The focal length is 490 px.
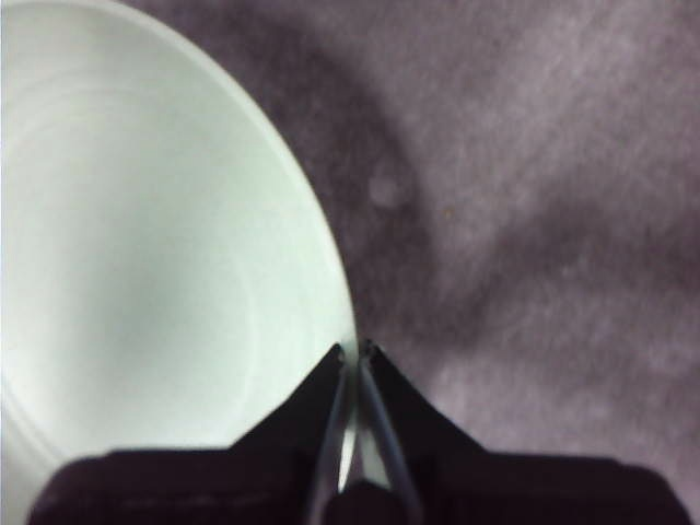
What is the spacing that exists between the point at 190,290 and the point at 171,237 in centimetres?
1.8

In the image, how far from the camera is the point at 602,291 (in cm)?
12.8

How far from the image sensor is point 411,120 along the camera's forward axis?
0.466 ft

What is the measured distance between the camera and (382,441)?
0.297ft

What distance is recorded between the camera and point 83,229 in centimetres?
17.2

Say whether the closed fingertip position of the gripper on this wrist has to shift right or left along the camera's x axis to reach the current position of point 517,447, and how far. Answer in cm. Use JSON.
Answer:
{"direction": "right", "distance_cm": 4.5}

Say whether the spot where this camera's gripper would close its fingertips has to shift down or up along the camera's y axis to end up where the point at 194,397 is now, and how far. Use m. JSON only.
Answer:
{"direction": "down", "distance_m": 0.020}

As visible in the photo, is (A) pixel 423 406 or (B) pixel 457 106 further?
(B) pixel 457 106

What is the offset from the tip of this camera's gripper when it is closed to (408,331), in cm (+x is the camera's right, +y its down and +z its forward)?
(1.5, -0.4, 1.4)

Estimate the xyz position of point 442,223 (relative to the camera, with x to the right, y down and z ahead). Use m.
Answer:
(0.024, -0.011, 0.141)

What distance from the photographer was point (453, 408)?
5.72 inches

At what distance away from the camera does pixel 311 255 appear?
0.15 meters

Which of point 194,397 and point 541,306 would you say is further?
point 194,397

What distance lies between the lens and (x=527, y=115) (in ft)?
0.43

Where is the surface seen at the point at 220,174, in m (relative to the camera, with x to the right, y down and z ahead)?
(-0.043, -0.027, 0.154)

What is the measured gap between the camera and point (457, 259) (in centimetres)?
14.1

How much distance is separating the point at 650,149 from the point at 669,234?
0.84 inches

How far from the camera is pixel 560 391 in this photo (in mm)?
134

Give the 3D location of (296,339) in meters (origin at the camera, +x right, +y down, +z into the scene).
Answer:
(-0.019, 0.024, 0.151)

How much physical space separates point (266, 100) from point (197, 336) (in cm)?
8.1

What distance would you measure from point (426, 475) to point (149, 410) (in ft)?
0.45

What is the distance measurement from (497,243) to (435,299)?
0.02 meters

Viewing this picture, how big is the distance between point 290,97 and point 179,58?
1.32 inches

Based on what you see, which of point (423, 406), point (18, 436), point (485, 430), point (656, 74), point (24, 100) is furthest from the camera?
point (18, 436)

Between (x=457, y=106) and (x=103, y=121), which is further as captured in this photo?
(x=103, y=121)

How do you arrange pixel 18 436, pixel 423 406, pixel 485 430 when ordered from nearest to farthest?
pixel 423 406
pixel 485 430
pixel 18 436

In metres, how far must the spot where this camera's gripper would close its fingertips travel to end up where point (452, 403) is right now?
0.03
